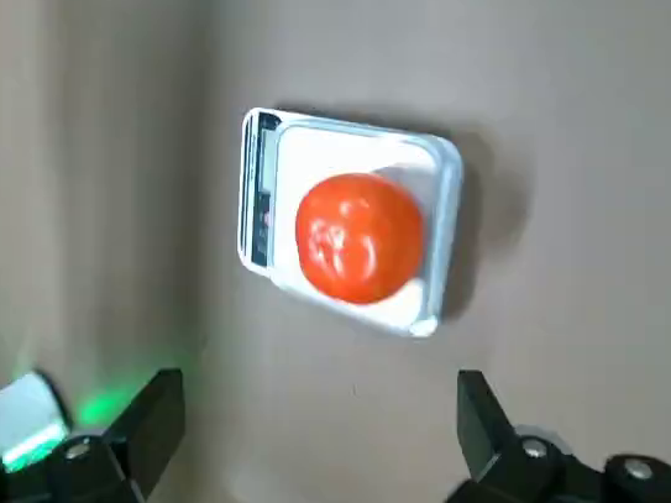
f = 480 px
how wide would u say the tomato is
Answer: 80 mm.
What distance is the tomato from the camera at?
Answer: 280 mm.
